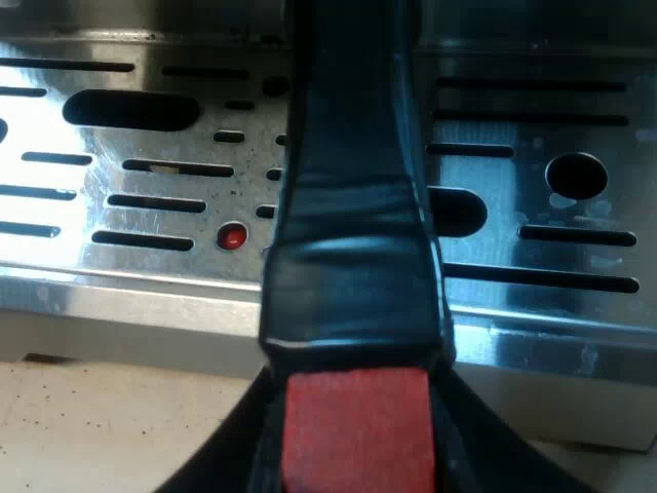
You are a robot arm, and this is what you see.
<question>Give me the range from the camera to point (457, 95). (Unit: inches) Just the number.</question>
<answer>9</answer>
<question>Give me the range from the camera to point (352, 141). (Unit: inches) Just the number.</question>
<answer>4</answer>
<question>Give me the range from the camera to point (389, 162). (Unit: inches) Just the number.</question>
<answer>4</answer>
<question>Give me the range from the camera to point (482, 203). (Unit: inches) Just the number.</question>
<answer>8</answer>
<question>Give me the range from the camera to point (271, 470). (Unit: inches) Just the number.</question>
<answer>3</answer>
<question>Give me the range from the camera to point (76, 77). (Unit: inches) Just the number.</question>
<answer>10</answer>
